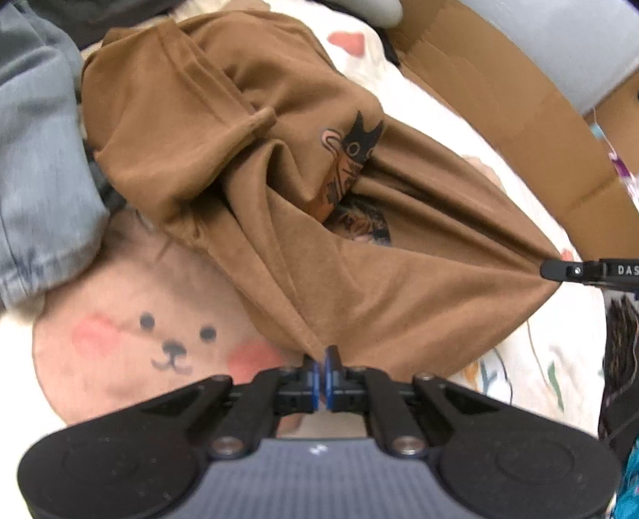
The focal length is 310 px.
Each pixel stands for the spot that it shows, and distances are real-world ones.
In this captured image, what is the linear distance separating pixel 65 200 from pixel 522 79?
0.730 m

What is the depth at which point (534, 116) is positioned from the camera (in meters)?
0.476

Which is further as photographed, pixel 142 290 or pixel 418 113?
pixel 418 113

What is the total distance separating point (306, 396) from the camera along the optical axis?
0.322 feet

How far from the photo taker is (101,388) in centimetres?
15.0

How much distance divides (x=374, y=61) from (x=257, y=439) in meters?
0.550

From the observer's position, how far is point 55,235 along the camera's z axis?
14.5cm

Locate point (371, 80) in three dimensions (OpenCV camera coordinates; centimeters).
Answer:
(8.3, -29.4, 44.1)

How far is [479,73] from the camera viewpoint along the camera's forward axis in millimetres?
508

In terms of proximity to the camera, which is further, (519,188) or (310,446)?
(519,188)

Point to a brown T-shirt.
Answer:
(246,164)

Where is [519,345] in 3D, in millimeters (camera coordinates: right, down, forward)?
(248, 102, 317)

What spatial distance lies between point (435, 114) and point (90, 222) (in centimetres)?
54.4

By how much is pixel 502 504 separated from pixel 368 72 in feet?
1.770

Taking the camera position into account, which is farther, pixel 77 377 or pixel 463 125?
pixel 463 125

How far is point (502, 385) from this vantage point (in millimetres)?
278

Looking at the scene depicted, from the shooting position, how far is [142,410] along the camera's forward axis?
0.226 feet

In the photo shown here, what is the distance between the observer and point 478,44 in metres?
0.467
